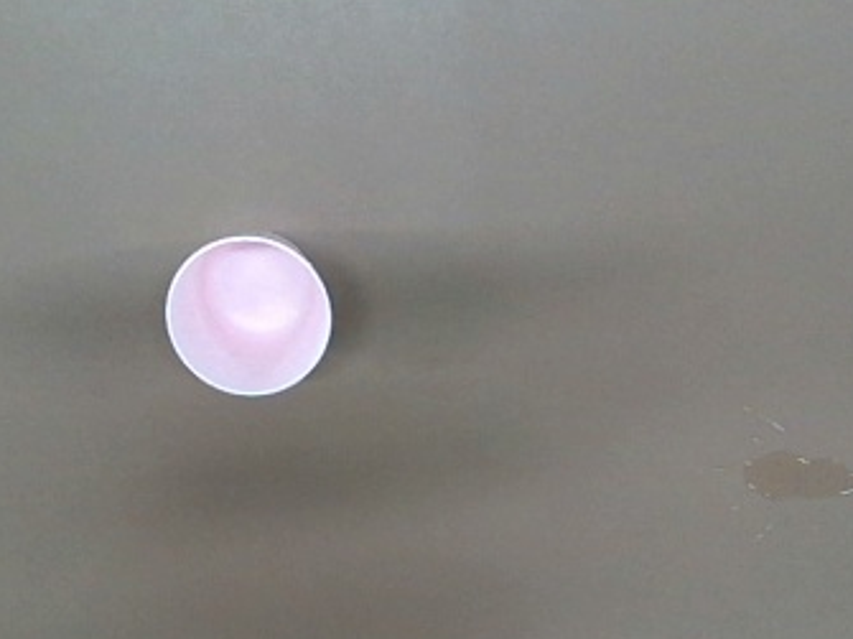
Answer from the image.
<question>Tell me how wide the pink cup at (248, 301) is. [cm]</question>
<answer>8.3 centimeters</answer>
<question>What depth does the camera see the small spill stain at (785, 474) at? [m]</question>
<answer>0.600 meters</answer>
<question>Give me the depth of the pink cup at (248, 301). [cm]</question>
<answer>53.4 centimeters</answer>
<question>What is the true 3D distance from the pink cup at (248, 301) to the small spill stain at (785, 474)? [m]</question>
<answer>0.338 meters</answer>
